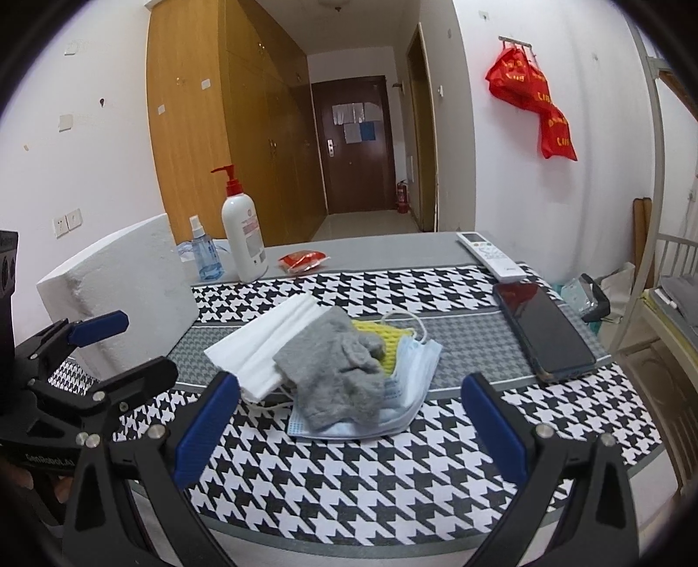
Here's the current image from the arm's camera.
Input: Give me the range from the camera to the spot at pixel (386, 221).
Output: 3.290 m.
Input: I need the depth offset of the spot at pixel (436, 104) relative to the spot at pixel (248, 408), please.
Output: 1.242 m.
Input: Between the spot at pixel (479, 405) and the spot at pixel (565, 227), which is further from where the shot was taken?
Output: The spot at pixel (565, 227).
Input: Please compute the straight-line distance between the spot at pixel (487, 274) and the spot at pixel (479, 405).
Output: 0.326 m.
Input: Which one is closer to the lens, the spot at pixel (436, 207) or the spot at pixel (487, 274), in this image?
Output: The spot at pixel (487, 274).
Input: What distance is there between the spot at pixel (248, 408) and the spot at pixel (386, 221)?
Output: 3.303 m.
